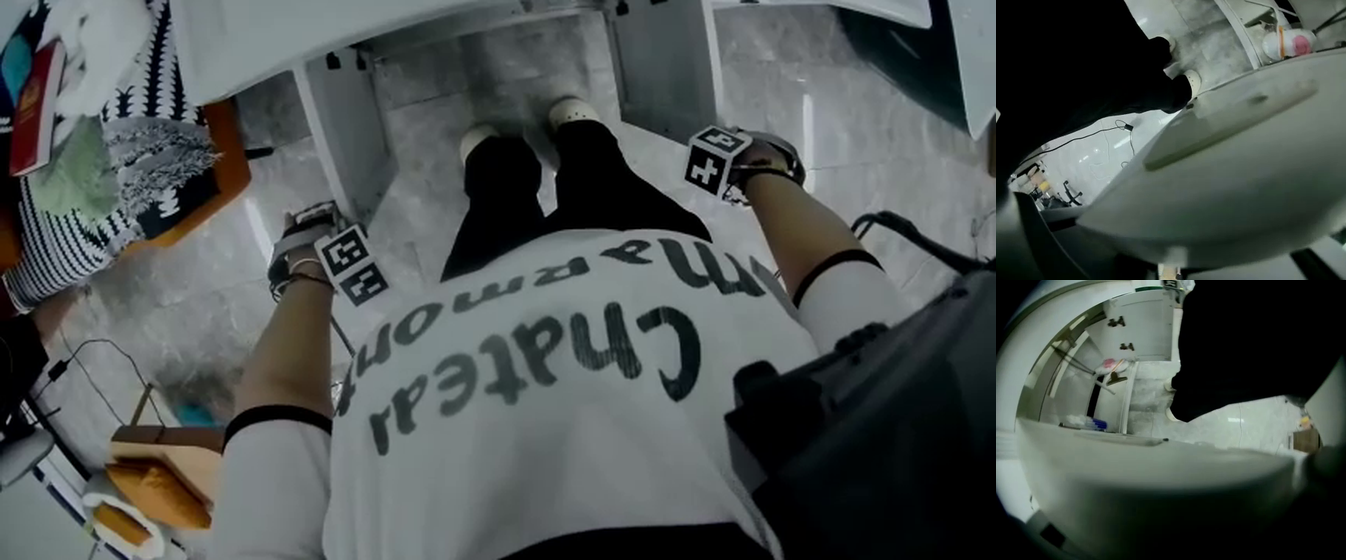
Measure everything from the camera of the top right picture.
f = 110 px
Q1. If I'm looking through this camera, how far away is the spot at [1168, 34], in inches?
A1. Maybe 18.1 inches.

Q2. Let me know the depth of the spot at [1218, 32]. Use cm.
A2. The depth is 40.6 centimeters.

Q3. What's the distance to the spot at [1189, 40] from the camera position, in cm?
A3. It's roughly 46.8 centimeters from the lens.

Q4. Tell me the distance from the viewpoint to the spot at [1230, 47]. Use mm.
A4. It's about 426 millimeters away.

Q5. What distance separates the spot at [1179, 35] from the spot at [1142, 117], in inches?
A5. Close to 21.4 inches.

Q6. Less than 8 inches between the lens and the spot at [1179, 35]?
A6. No.

